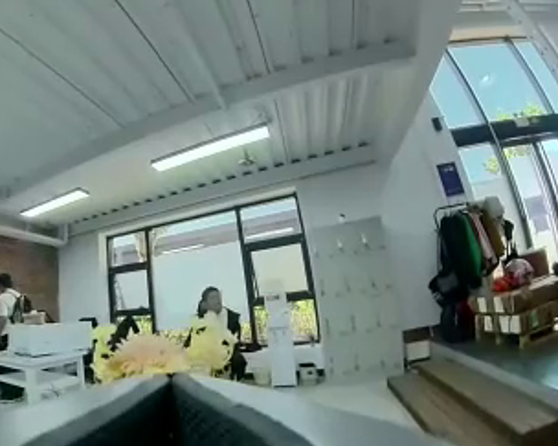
Looking through the camera, the surface at (329, 118) is about 3.2 meters away.
In this photo, of the surface at (329, 303) and the surface at (377, 57), the more distant one is the surface at (329, 303).
Along the camera's viewing axis, the surface at (300, 109) is 2.9 meters out.
